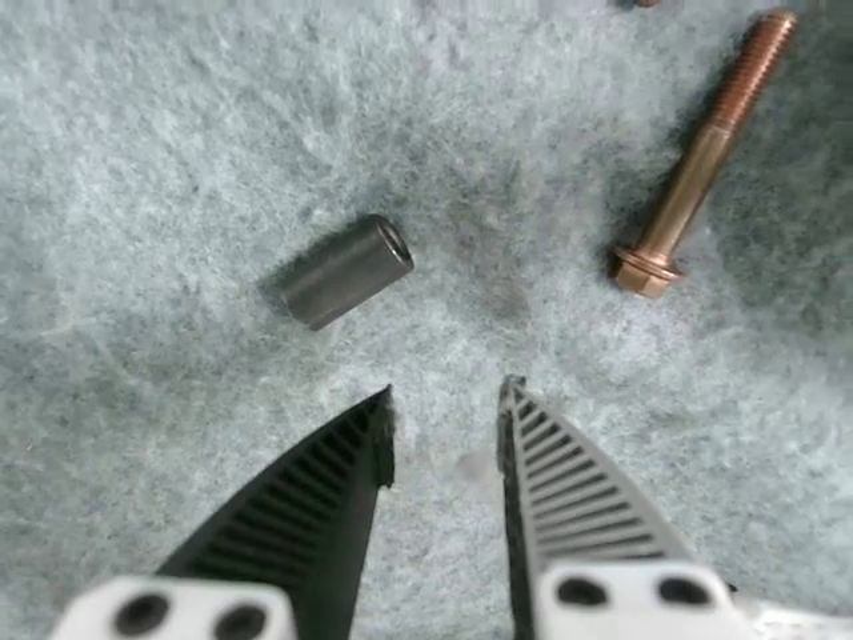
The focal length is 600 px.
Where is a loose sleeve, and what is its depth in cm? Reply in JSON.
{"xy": [348, 271], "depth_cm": 16.5}
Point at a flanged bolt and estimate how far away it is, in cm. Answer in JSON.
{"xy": [700, 166], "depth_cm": 15.5}
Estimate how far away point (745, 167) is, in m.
0.16
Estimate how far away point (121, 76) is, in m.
0.15
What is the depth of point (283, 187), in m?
0.16
